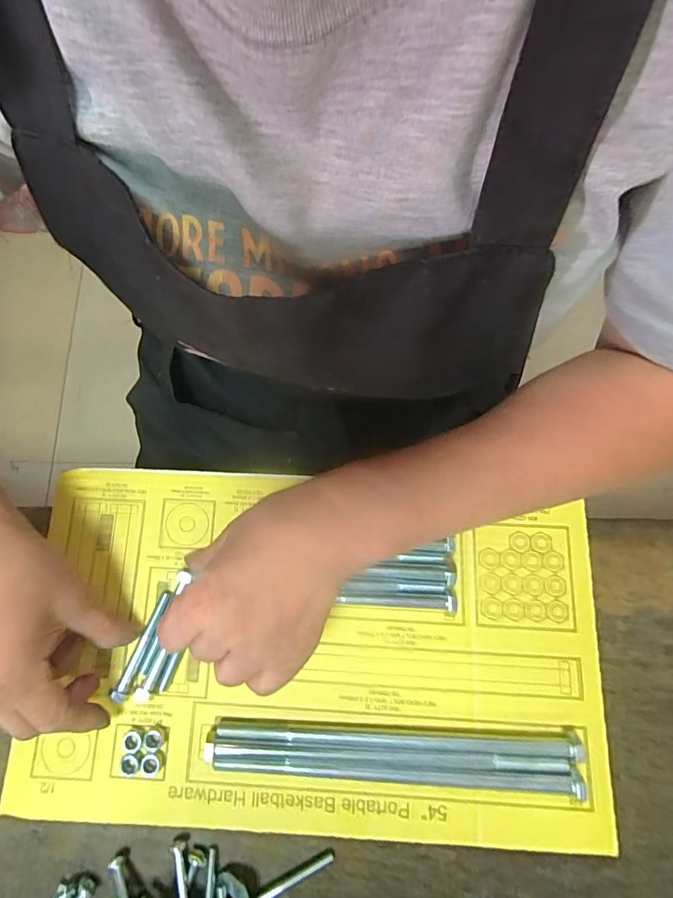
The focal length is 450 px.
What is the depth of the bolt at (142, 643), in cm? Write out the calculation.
Opposite edges: (172, 593), (115, 702)
Real size: about 8.1 cm
Size in pixels = sqrt((172 - 115)^2 + (702 - 593)^2) = 123 px
Depth = focal length * real size / size in pixels = 450 * 8.1 / 123 = 29.6 cm
